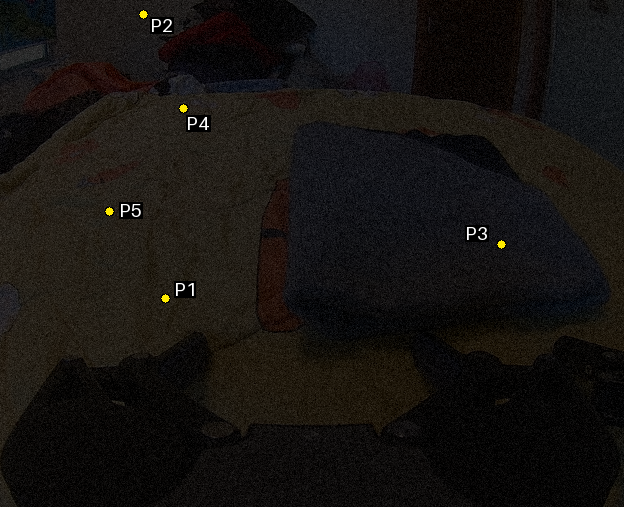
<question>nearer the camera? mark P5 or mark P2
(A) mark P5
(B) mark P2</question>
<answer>A</answer>
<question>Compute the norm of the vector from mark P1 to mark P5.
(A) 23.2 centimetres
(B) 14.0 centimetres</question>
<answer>B</answer>
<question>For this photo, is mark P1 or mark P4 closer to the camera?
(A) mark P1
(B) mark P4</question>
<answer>A</answer>
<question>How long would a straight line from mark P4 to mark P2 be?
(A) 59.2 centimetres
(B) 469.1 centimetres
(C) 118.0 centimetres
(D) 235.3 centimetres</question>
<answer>D</answer>
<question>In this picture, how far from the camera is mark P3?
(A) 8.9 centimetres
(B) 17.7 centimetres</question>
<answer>B</answer>
